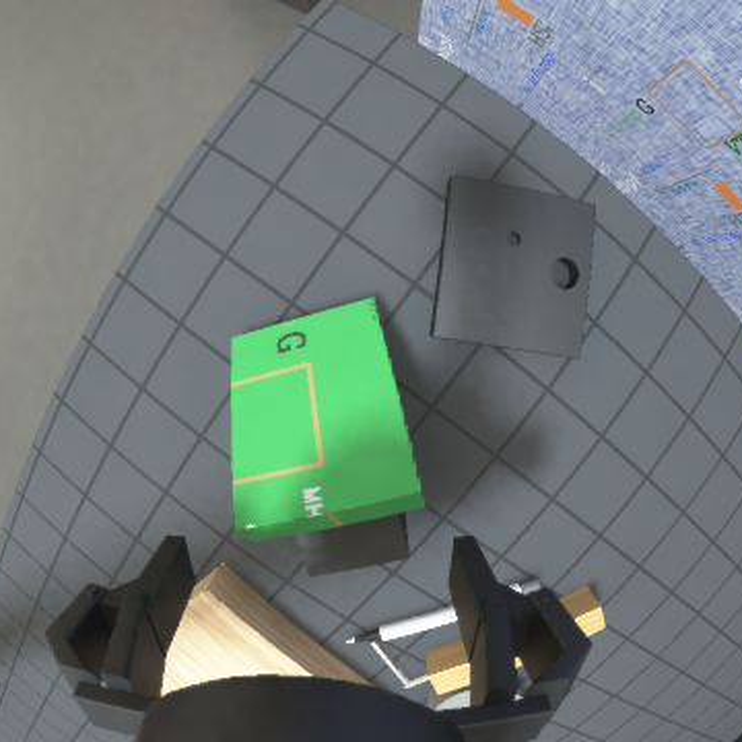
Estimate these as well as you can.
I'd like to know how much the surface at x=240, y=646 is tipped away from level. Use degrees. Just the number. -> 0
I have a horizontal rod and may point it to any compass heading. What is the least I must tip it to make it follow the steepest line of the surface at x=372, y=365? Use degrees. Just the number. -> 42
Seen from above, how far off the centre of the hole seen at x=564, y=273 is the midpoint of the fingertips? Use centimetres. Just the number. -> 15
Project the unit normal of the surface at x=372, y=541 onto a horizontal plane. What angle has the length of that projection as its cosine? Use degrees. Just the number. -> 90
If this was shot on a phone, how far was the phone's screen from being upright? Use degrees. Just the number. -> 83
